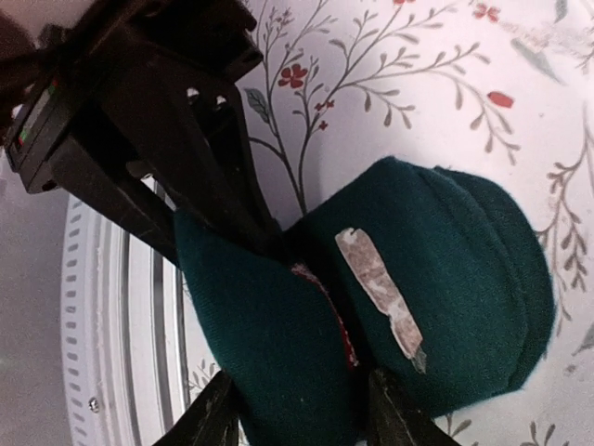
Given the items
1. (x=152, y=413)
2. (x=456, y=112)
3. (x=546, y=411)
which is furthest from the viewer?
(x=152, y=413)

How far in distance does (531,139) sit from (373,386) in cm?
10.4

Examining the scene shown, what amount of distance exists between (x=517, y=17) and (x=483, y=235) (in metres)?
0.113

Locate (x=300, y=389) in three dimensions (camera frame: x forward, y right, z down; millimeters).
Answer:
(78, 0, 46)

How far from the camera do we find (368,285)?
100 mm

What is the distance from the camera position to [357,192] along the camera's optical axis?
0.357 ft

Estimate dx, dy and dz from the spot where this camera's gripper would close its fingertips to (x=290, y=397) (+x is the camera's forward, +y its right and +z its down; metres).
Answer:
(-0.017, -0.004, -0.005)

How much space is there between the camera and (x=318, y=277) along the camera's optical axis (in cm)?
10.8

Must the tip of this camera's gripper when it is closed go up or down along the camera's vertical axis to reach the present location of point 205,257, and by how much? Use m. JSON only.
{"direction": "up", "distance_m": 0.042}

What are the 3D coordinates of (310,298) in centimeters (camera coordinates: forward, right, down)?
(9.3, 0.4, 2.3)

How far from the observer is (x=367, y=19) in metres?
0.136

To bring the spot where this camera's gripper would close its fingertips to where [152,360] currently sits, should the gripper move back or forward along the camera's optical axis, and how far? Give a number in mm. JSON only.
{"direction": "forward", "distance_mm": 45}

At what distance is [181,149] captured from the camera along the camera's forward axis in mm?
77

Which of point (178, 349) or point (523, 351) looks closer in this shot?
point (523, 351)

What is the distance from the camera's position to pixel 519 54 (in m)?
0.102

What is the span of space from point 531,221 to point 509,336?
0.041m

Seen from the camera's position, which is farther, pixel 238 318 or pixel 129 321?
pixel 129 321

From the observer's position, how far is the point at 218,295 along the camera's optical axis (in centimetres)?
8.0

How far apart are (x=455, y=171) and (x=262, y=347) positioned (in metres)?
0.088

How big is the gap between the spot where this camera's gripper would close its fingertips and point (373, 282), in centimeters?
4.0

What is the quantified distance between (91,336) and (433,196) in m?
0.202

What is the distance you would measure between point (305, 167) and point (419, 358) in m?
0.084

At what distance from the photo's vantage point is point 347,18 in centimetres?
14.1

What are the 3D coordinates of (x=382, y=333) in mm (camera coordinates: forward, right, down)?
(94, 27, 36)

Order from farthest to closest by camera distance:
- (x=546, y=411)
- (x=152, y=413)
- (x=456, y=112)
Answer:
1. (x=152, y=413)
2. (x=456, y=112)
3. (x=546, y=411)

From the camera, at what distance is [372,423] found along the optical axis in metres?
0.086
